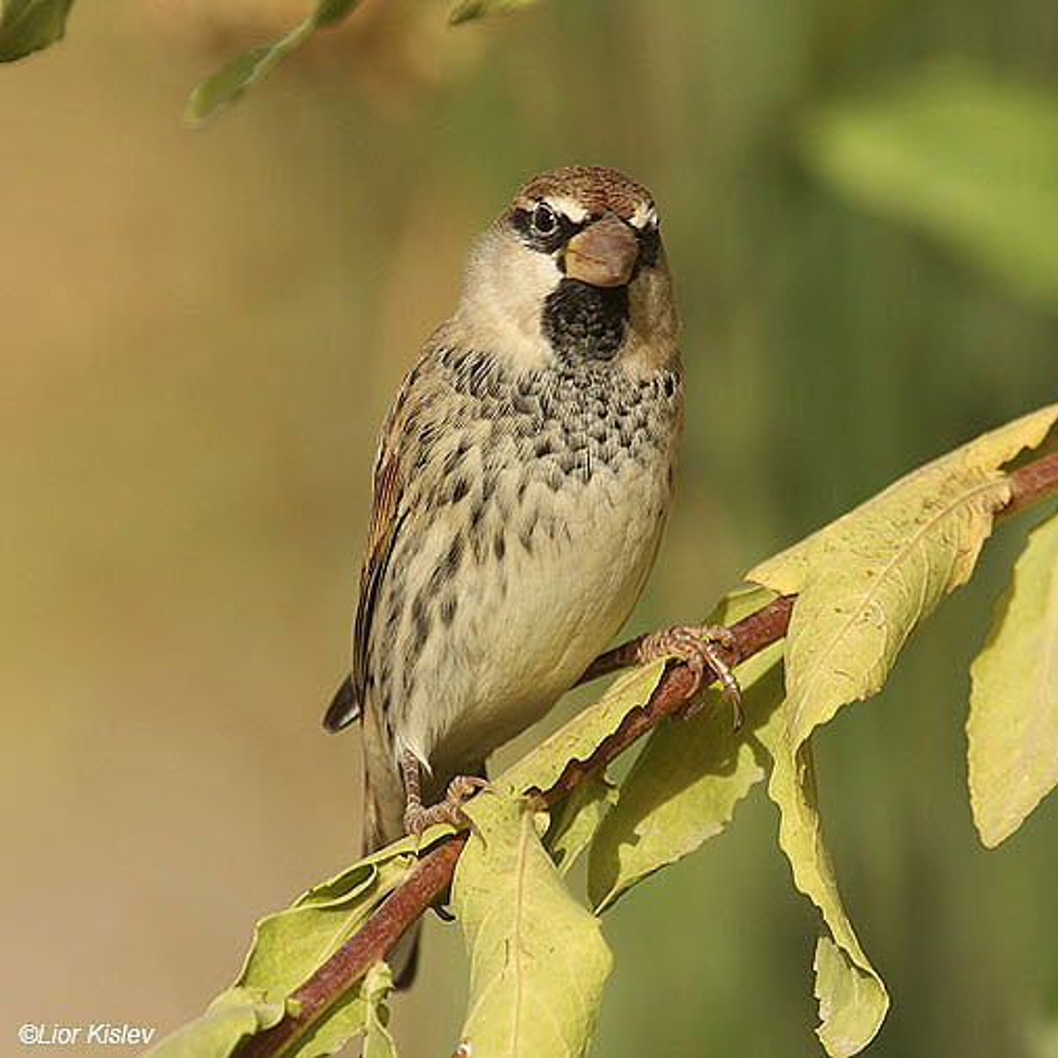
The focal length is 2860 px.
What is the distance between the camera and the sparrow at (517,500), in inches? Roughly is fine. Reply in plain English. In this image, the depth of the sparrow at (517,500) is roughly 19 in.
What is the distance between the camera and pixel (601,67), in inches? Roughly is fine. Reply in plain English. In this image, the depth of pixel (601,67) is roughly 26 in.
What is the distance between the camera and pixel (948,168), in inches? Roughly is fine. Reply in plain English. In this image, the depth of pixel (948,168) is roughly 20 in.
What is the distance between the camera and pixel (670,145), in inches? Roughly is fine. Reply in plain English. In this image, the depth of pixel (670,145) is roughly 26 in.
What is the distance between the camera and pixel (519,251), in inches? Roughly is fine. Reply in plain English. In this image, the depth of pixel (519,251) is roughly 19 in.
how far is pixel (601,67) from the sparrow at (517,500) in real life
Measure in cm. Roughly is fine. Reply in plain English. A string stretched from the sparrow at (517,500) to pixel (601,67) would measure 21 cm.
